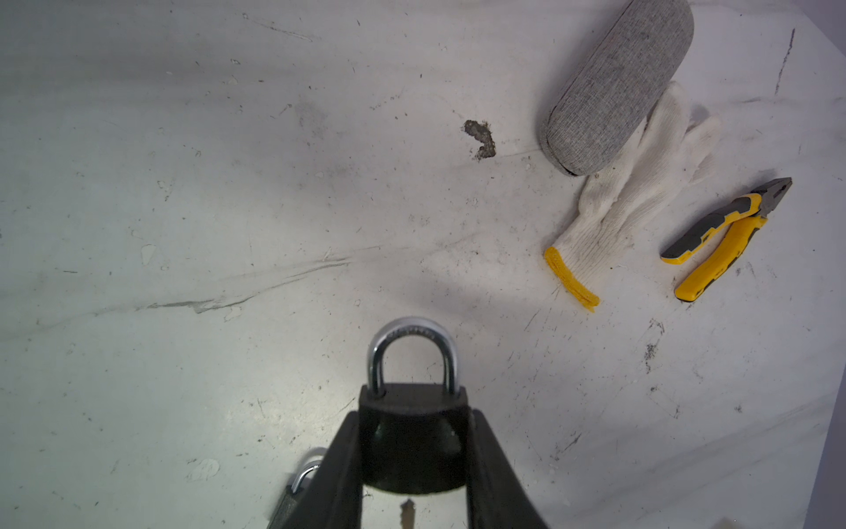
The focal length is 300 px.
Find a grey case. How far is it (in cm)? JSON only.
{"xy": [612, 92], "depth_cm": 21.1}
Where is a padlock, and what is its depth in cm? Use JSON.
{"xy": [412, 417], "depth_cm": 8.1}
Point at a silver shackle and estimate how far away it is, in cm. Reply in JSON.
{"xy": [415, 325], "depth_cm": 8.3}
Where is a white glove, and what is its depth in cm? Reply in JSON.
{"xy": [665, 160], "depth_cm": 24.8}
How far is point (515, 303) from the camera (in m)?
0.242
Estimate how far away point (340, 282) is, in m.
0.202
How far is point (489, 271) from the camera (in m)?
0.233
